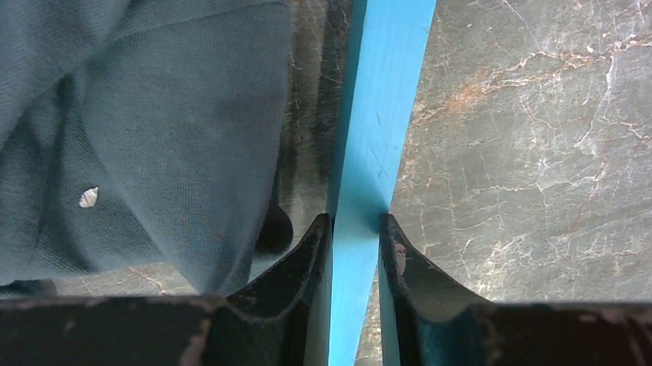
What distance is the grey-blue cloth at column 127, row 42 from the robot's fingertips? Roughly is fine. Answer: 4 in
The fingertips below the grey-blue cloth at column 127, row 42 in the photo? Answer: yes
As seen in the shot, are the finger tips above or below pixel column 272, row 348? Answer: above
